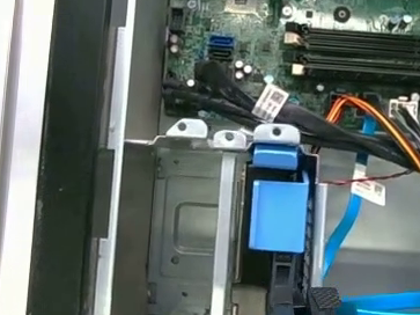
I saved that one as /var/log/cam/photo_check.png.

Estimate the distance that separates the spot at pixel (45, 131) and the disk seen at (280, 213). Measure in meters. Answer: ~0.089 metres
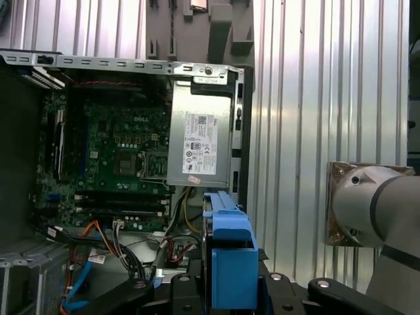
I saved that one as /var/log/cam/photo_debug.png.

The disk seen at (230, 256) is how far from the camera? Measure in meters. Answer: ~0.114 metres
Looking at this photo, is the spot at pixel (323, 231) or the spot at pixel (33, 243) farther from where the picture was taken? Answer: The spot at pixel (323, 231)
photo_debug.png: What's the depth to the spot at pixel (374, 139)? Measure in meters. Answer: ~0.507 metres
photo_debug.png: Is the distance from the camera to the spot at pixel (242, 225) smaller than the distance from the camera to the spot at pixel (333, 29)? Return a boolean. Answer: True
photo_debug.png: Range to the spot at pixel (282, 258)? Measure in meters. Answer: ~0.492 metres
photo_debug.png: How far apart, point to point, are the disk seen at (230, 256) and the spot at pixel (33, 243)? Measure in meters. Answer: ~0.426 metres
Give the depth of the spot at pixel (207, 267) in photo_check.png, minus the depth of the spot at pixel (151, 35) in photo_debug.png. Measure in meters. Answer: -0.160 metres
